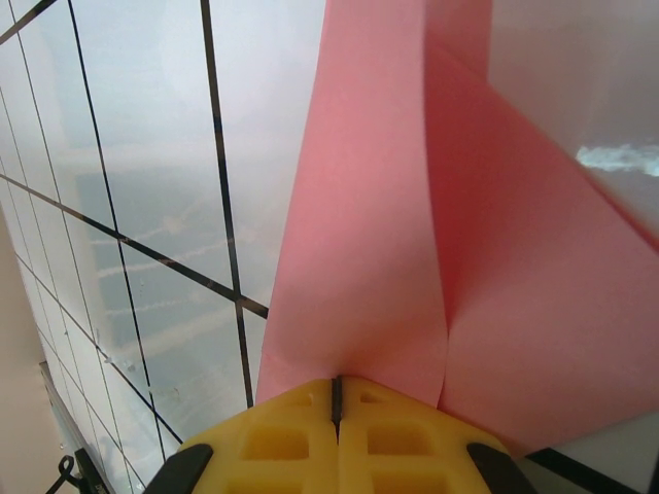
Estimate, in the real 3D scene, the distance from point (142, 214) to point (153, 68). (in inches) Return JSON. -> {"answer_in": 2.3}
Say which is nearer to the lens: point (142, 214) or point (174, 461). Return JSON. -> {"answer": "point (174, 461)"}
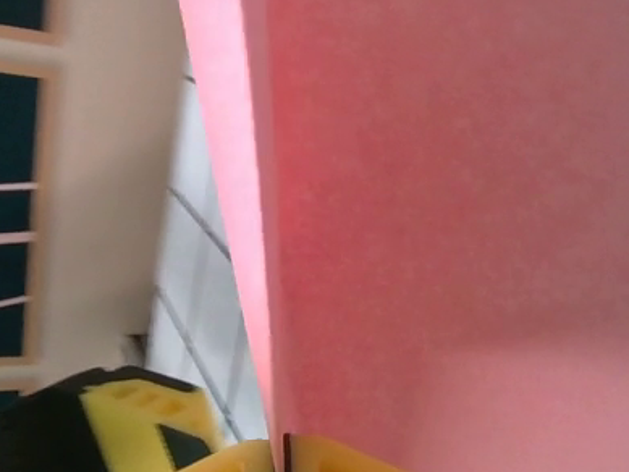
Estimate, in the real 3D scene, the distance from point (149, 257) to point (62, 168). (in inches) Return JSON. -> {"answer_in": 5.3}
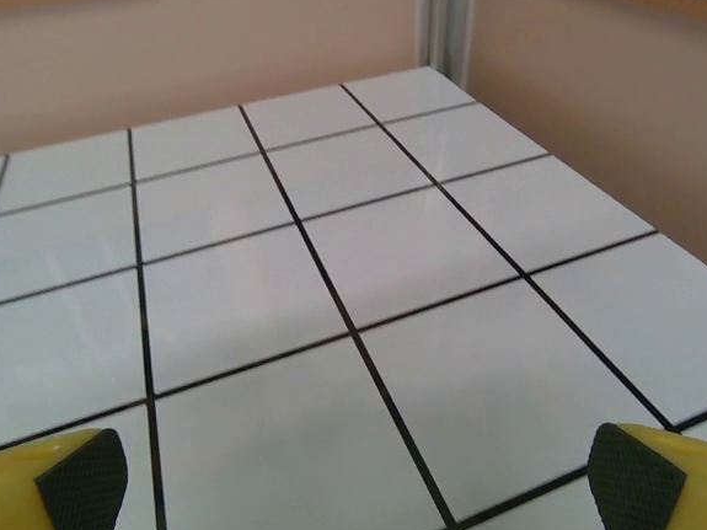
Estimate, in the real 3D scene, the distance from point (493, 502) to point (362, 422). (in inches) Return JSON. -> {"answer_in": 2.4}
